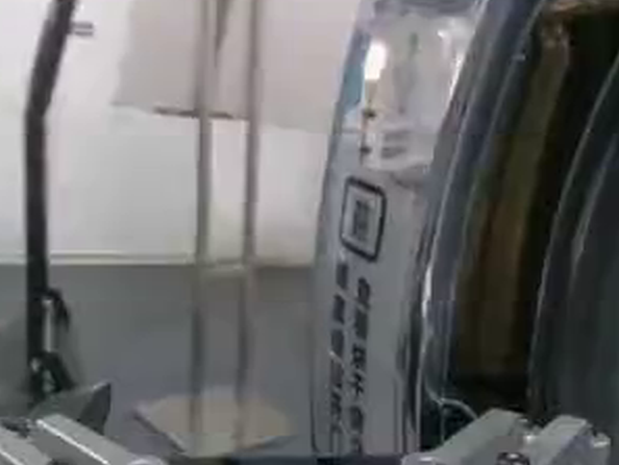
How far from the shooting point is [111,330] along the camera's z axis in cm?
205.3

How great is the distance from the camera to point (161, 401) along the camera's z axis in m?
1.48

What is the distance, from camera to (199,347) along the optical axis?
55.39 inches

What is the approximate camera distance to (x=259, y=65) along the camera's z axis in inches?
55.93

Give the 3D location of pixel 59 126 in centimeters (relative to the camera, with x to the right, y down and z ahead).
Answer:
(-112.8, -47.8, 295.1)

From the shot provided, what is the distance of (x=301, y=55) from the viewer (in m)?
1.51

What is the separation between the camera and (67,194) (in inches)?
117.67

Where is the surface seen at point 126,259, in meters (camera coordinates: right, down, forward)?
(-0.866, 0.127, 3.126)

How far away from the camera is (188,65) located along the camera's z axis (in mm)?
1360

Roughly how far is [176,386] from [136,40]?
0.81 meters

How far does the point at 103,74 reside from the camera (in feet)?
9.87

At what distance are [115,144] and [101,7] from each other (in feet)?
2.04

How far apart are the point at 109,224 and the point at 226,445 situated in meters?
1.98

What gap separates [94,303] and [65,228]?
0.78m

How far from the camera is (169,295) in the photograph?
8.392ft

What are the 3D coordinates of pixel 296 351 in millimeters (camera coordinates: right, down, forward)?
(-42, 341, 1971)
